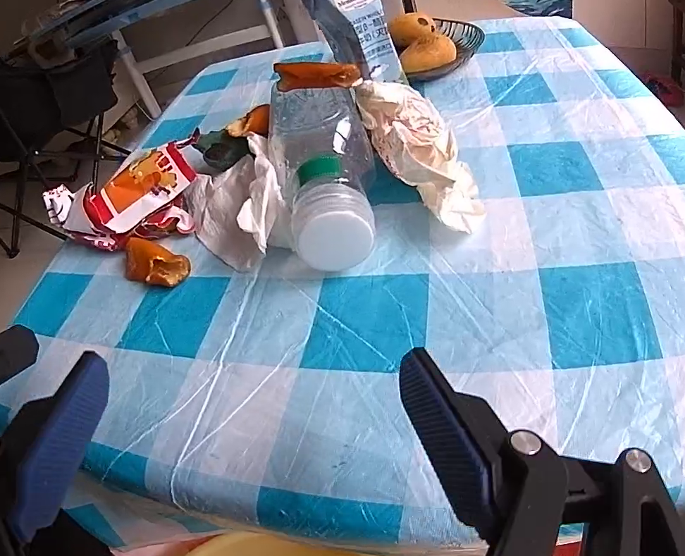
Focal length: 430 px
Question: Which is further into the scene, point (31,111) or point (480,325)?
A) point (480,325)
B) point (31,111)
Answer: B

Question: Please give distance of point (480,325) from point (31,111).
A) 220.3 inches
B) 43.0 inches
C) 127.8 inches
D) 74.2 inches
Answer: B

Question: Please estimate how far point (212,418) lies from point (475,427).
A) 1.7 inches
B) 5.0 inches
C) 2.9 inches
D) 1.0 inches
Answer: B

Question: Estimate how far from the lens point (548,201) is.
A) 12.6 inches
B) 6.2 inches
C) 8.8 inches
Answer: C

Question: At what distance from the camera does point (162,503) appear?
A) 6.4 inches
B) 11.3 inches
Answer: A

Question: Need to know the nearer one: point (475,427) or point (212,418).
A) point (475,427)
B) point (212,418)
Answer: A

